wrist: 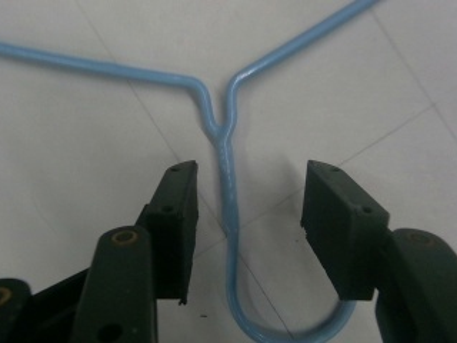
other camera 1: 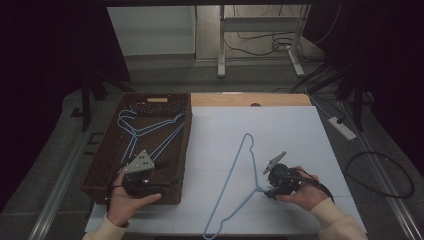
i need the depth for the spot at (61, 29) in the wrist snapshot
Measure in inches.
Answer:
5 inches
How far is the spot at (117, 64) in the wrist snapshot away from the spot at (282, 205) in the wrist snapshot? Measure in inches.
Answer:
3 inches
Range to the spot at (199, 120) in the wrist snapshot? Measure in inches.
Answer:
5 inches
